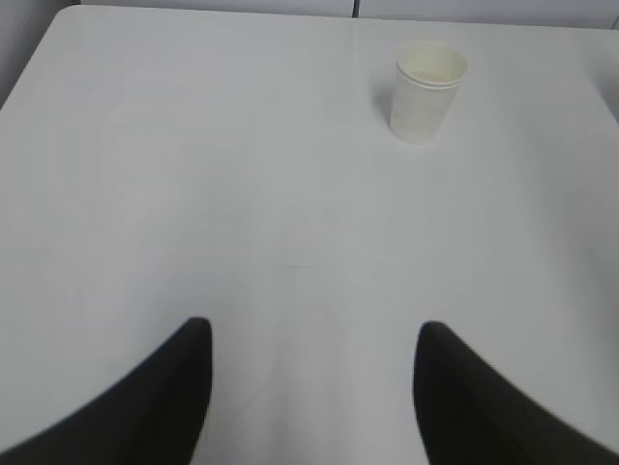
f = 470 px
> I want to know how far the spot at pixel (177, 325) is from the camera. Tell me briefly.
Approximately 0.378 meters.
> I want to know how far the spot at pixel (104, 41) is from the camera. Tell me briefly.
Approximately 0.615 meters.
> I want to know how far the spot at pixel (585, 102) is from the camera. Tell me briefly.
Approximately 0.586 meters.
> I want to know how far the spot at pixel (301, 319) is from the camera. Tell me briefly.
Approximately 0.386 meters.
